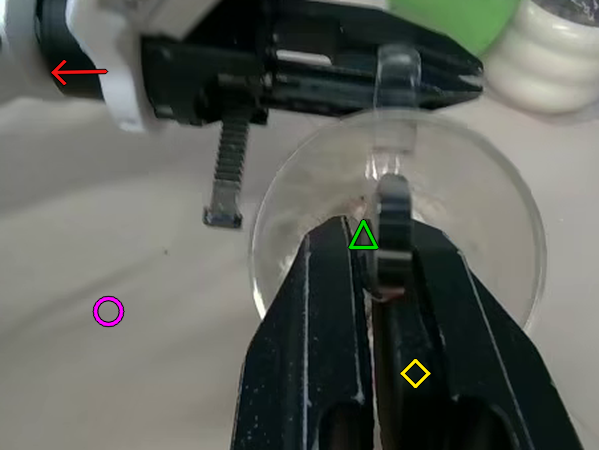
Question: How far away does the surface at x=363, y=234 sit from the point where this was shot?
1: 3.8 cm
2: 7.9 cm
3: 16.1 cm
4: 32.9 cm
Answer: 2

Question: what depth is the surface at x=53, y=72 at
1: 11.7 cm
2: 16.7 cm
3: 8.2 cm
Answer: 2

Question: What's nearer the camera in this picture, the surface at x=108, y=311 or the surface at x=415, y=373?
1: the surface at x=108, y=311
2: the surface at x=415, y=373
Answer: 2

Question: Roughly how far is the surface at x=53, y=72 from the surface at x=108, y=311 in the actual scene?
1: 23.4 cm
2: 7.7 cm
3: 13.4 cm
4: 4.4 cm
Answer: 3

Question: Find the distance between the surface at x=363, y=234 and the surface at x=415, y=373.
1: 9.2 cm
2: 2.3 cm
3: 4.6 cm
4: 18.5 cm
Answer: 2

